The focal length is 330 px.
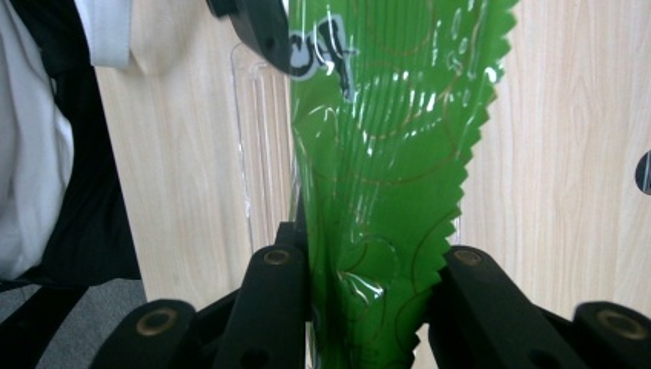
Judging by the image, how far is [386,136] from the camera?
6.1cm

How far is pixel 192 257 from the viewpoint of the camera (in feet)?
1.048

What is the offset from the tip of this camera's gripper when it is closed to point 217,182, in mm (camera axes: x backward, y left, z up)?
(-195, 108, 8)

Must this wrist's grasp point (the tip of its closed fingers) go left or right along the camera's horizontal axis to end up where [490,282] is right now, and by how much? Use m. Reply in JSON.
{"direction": "right", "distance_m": 0.024}

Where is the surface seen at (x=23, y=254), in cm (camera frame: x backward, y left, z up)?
(-35.1, 31.9, -7.4)

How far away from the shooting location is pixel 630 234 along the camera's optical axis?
337mm

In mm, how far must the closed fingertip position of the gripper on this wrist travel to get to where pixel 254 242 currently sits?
226

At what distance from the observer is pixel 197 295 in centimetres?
32.8

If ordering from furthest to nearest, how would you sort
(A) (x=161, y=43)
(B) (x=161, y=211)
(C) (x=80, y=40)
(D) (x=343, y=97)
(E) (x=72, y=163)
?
(E) (x=72, y=163) > (C) (x=80, y=40) > (B) (x=161, y=211) > (A) (x=161, y=43) > (D) (x=343, y=97)

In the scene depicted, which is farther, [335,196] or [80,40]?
[80,40]

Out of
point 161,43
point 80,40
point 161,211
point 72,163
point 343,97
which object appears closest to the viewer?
point 343,97

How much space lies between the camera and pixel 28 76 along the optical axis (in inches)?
11.83

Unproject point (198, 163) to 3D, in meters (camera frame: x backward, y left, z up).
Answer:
(-0.303, 0.115, 0.018)

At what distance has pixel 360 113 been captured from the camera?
0.200 ft

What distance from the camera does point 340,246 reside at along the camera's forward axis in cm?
6.7

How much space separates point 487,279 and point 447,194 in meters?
0.020

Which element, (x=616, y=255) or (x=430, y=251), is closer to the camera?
(x=430, y=251)

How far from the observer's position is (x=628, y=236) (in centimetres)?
33.7

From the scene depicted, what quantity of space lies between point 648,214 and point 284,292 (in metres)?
0.430

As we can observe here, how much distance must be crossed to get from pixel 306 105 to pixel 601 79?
363 millimetres

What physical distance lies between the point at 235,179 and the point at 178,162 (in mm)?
53

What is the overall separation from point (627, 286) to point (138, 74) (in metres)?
0.523

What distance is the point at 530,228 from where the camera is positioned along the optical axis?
0.331m

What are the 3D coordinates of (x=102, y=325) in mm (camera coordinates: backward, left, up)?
(-1062, 715, -452)

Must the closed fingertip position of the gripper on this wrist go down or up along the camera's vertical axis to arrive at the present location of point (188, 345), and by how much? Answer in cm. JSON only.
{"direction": "down", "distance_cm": 2.1}

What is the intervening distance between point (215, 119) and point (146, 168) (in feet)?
0.256

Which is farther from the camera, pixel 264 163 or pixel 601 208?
pixel 601 208
